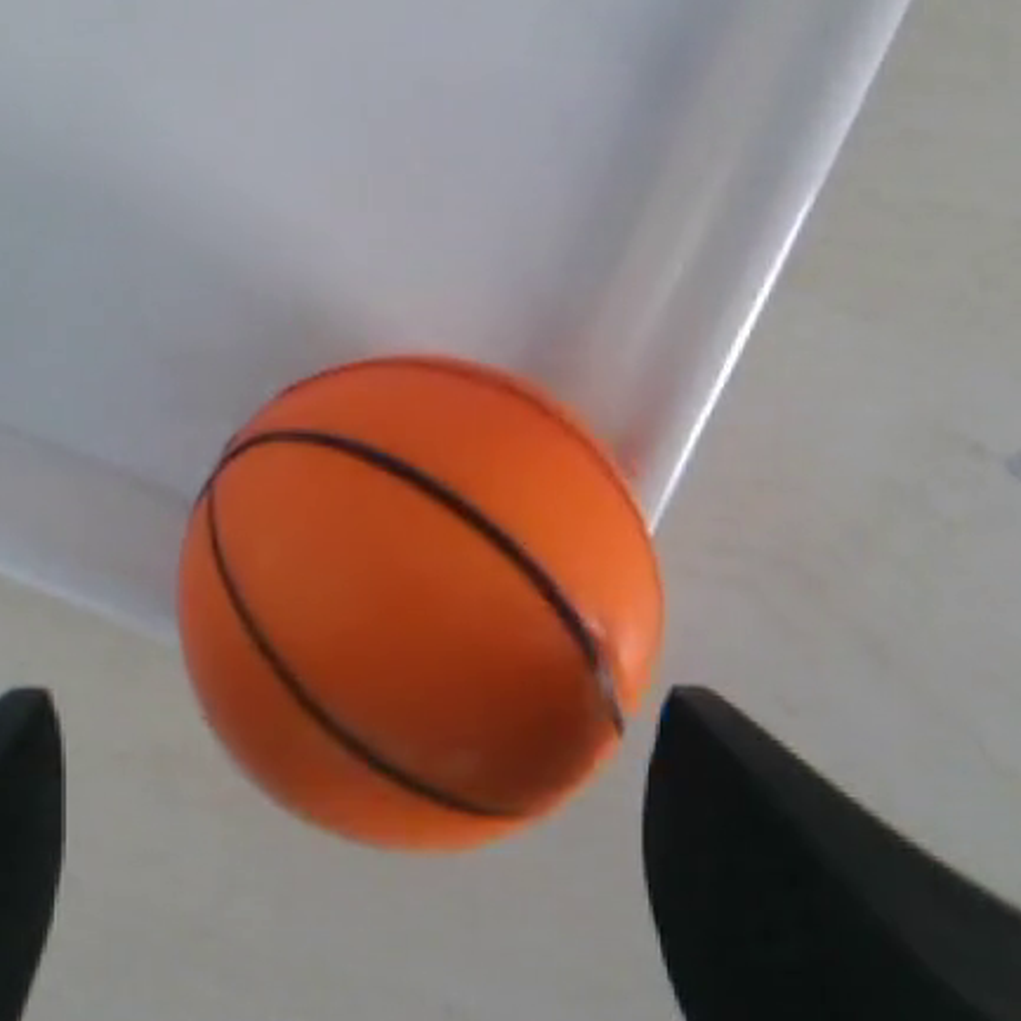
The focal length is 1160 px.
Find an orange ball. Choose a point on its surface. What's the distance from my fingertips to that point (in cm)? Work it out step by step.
Where the fingertips would meet: at (359, 775), depth ~ 12.0 cm
Orange ball: at (423, 583), depth ~ 12.2 cm
Forward = object depth - fingertip depth = 12.2 - 12.0 = 0.2 cm
Right of the fingertips ~ 0.7 cm
Down from the fingertips ~ -2.0 cm
Distance = sqrt(forward**2 + right**2 + down**2) = sqrt(0.2**2 + 0.7**2 + (-2.0)**2) = 2.1 cm
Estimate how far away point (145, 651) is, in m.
0.191
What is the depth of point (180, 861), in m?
0.199
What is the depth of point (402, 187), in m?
0.169
